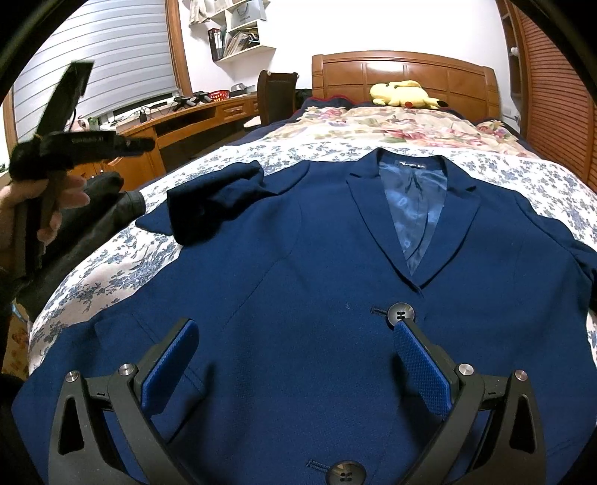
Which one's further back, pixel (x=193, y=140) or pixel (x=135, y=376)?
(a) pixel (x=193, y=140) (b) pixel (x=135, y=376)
a
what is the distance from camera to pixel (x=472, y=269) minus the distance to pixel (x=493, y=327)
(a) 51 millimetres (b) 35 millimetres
a
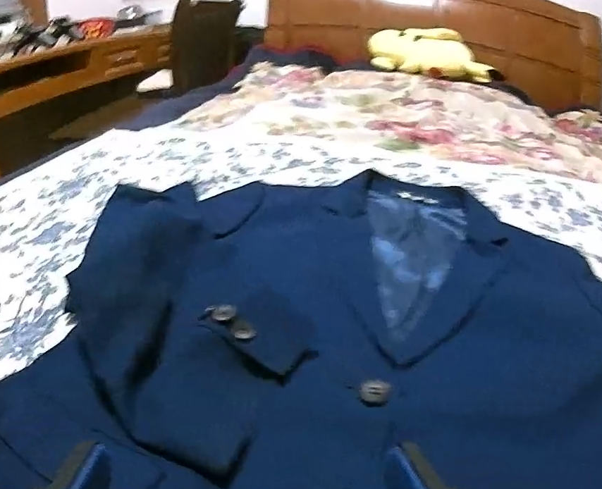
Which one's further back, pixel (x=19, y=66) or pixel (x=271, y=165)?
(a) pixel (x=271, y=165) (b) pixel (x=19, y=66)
b
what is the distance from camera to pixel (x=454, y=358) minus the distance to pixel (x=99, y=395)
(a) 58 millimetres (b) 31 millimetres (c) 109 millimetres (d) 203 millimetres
a
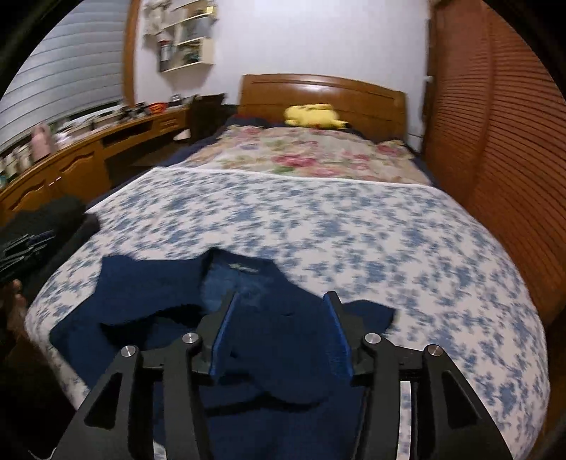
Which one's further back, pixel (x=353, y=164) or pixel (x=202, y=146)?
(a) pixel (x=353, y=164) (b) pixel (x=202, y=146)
b
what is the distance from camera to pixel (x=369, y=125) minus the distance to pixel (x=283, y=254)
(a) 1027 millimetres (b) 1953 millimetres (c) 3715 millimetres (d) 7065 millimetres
a
